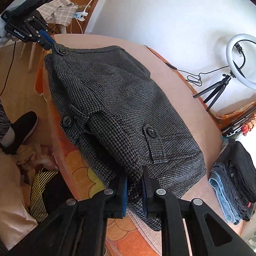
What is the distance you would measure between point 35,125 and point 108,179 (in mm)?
534

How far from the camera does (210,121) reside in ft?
1.42

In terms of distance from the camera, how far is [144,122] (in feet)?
0.64

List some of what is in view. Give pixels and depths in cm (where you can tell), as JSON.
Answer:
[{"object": "pants", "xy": [114, 106]}, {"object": "tripod", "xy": [218, 87], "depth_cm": 40.3}]

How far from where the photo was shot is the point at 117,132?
11.9cm

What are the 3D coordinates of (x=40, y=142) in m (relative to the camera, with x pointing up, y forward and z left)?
(-0.056, 0.447, 0.390)

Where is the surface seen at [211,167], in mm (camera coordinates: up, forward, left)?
(-109, 281, -243)

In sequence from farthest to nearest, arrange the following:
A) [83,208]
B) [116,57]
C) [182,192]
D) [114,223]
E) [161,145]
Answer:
[116,57] → [161,145] → [182,192] → [114,223] → [83,208]

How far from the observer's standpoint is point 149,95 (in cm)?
24.4

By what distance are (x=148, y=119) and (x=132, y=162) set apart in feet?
0.37

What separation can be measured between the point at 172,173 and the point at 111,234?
0.12m

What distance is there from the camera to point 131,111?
18.6 cm

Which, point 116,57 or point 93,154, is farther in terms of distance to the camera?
point 116,57

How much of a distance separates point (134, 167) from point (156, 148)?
0.269 feet

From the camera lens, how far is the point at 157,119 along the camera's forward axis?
219mm

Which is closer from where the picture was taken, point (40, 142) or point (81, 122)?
point (81, 122)

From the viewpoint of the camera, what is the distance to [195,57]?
0.50 m

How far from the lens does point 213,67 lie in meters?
0.44
